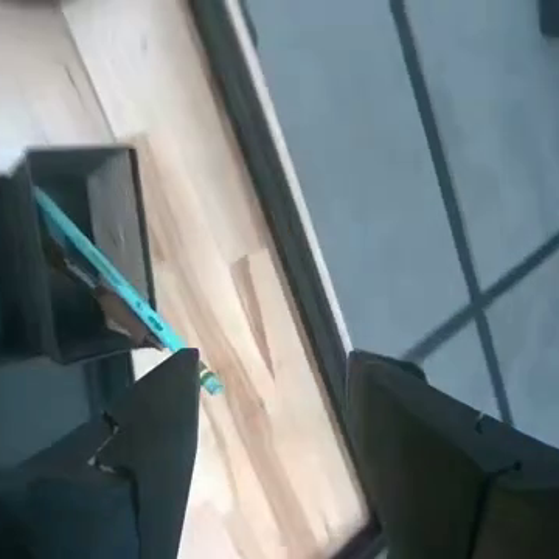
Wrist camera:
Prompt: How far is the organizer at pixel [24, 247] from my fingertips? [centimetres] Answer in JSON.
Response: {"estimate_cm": 21.9}

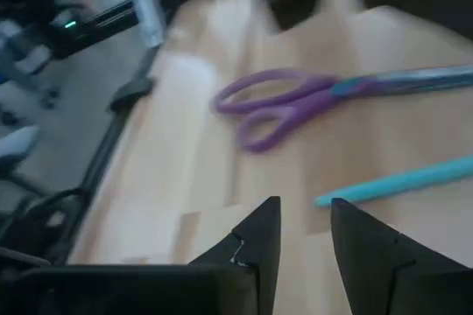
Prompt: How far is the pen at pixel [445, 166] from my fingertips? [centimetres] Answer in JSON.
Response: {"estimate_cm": 7.8}

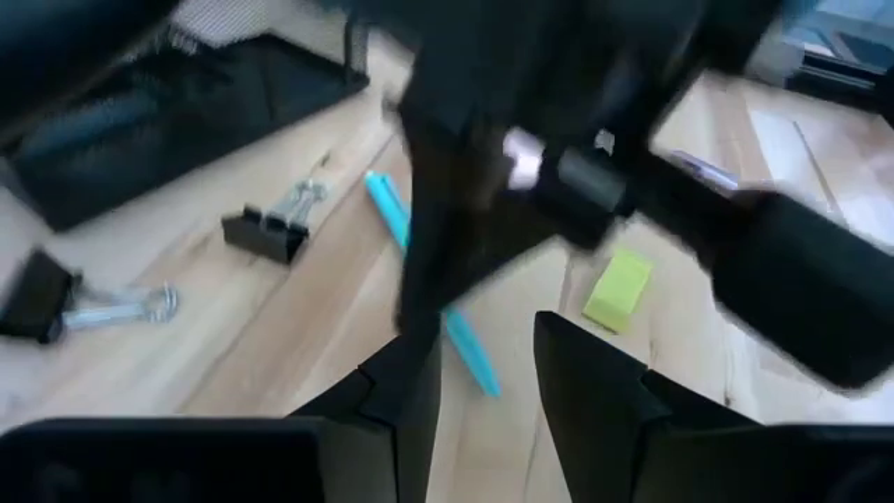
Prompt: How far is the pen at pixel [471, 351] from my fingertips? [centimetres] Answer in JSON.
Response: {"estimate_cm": 7.9}

